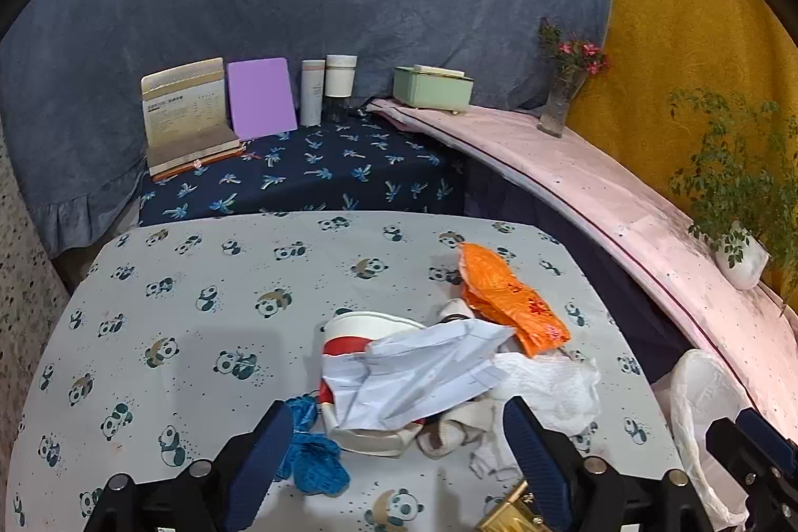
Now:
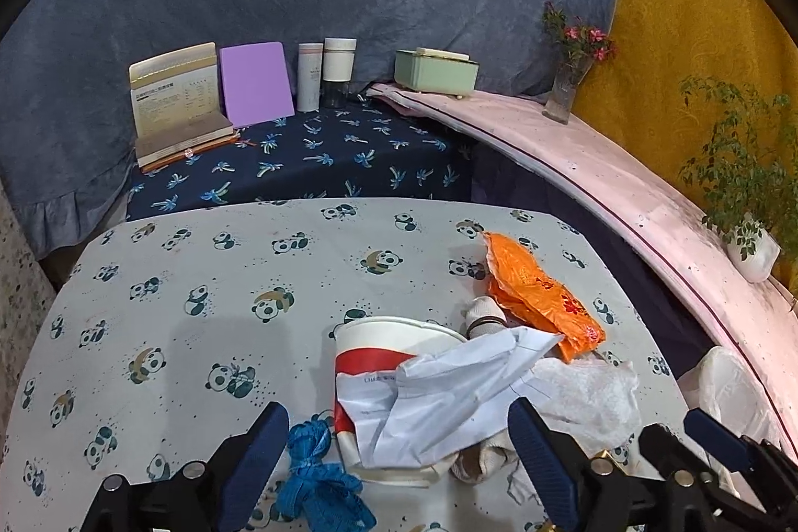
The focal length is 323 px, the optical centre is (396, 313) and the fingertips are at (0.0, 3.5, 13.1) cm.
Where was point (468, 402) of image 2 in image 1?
[425, 379]
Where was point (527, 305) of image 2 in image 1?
[493, 305]
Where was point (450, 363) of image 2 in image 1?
[408, 345]
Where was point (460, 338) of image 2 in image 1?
[423, 328]
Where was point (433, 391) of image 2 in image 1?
[398, 369]
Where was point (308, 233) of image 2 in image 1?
[306, 242]
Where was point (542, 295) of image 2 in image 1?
[508, 298]
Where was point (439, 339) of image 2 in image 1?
[408, 331]
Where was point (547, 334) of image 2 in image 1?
[501, 326]
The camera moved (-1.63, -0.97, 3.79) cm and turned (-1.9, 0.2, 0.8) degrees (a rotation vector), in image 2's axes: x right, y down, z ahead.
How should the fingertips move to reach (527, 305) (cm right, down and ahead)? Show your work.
In image 1: (493, 305)
Lens distortion: too large to triangulate
Depth by eye ~ 22.3 cm
Right of the camera ~ 9.6 cm
Down from the camera ~ -0.6 cm
Offset = (right, down, depth) - fingertips = (9.6, -0.6, 22.3) - (0.0, 3.5, 13.1) = (9.6, -4.1, 9.2) cm
Is that point where the fingertips would close? no
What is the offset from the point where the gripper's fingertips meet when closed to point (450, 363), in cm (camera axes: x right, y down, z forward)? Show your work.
In image 1: (408, 345)
Lens distortion: small
Corrected for the turn = (408, 345) rotated by (1.9, -0.2, -0.8) degrees = (407, 334)
Parallax in x = 407 - 450 = -43 px
Pixels from centre = 407 - 396 = 11 px
Depth = (focal length * move right - pixels from centre * move ahead) / parallax = (323 * (-1.63) - 11 * 3.79) / (-43) = (-526.49 - 41.69) / (-43) = -568.18 / (-43) = 13.2 cm
Right of the camera = (x - centre x) * depth / focal length = (450 - 396) * 13.2 / 323 = 2.2 cm
Down from the camera = (y - centre y) * depth / focal length = (363 - 313) * 13.2 / 323 = 2.0 cm
Offset = (right, down, depth) - fingertips = (2.2, 2.0, 13.2) - (0.0, 3.5, 13.1) = (2.2, -1.5, 0.1) cm
Is that point where the fingertips would close? maybe
